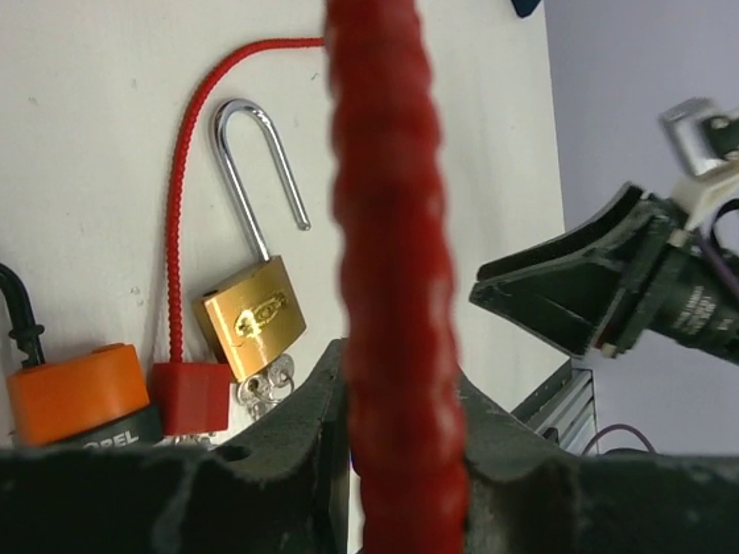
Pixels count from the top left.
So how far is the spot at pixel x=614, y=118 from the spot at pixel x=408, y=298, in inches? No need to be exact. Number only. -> 31
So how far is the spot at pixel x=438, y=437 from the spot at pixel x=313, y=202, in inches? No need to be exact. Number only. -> 11
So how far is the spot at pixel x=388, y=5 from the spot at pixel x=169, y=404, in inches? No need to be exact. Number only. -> 8
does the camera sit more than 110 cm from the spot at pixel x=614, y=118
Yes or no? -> No.
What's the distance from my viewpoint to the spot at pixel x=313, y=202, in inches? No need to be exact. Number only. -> 12
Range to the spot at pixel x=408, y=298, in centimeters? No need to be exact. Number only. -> 6
